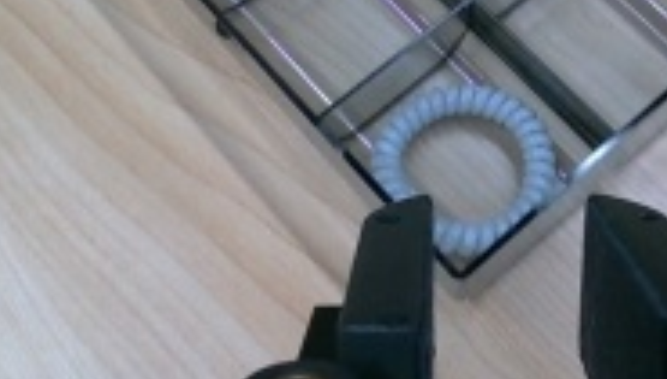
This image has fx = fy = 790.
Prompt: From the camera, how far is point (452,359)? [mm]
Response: Estimated at 215 mm.

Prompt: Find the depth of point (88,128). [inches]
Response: That's 9.9 in.

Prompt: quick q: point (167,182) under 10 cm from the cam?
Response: No.

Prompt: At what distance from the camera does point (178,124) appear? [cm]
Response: 24.9 cm.

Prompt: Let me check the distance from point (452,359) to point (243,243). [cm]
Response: 6.9 cm

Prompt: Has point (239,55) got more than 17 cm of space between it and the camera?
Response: Yes.

